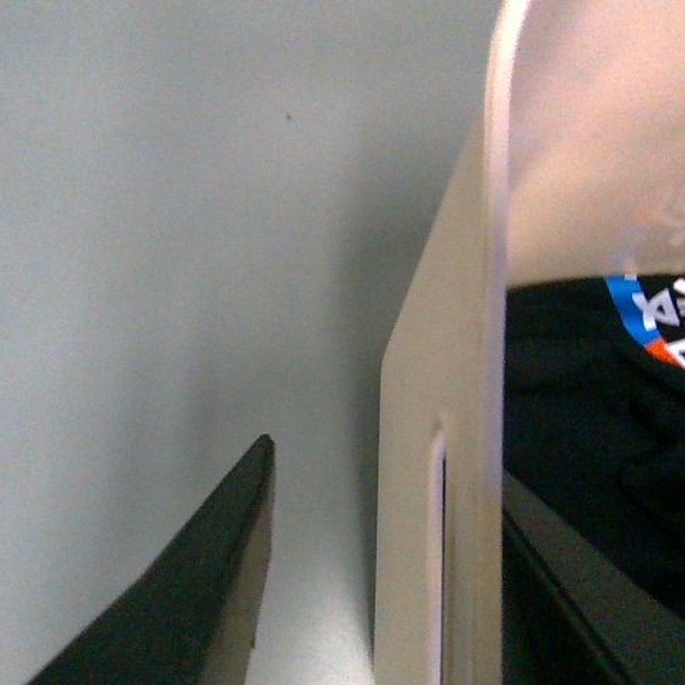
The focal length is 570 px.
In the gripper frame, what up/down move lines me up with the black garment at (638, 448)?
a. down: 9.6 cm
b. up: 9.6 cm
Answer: a. down: 9.6 cm
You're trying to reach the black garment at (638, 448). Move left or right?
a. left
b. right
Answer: b. right
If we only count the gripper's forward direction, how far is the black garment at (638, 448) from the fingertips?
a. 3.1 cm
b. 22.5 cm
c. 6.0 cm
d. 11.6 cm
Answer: d. 11.6 cm
